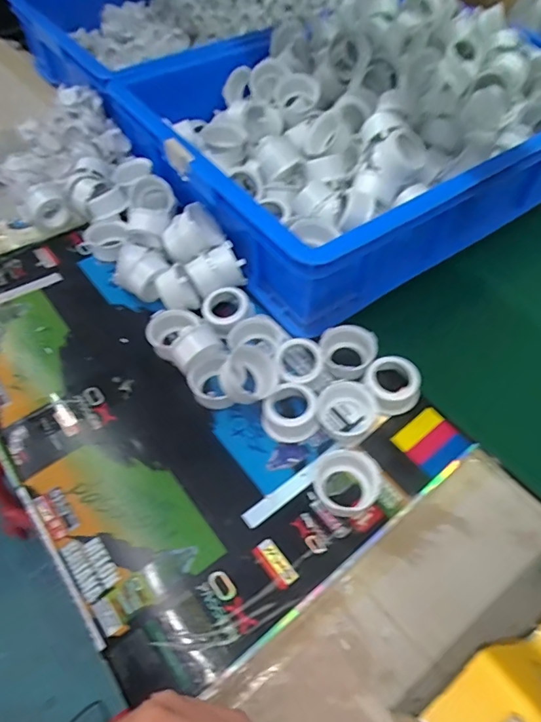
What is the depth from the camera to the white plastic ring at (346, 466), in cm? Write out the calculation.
Edge pixels: (312, 482), (383, 482)
True size across the view ≈ 6.2 cm
Size in pixels = 383 - 312 = 71 px
Focal length ≈ 470 px
Distance = focal length · true size / size in pixels = 470 · 6.2 / 71 = 41.0 cm
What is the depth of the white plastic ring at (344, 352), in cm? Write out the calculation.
Edge pixels: (318, 344), (378, 344)
True size across the view ≈ 6.1 cm
Size in pixels = 378 - 318 = 60 px
Distance = focal length · true size / size in pixels = 470 · 6.1 / 60 = 47.8 cm
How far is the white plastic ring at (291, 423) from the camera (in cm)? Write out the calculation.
Edge pixels: (290, 383), (290, 443)
True size across the view ≈ 5.8 cm
Size in pixels = 443 - 383 = 60 px
Distance = focal length · true size / size in pixels = 470 · 5.8 / 60 = 45.4 cm
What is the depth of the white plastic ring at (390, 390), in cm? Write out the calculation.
Edge pixels: (392, 356), (392, 416)
True size across the view ≈ 5.8 cm
Size in pixels = 416 - 356 = 60 px
Distance = focal length · true size / size in pixels = 470 · 5.8 / 60 = 45.4 cm
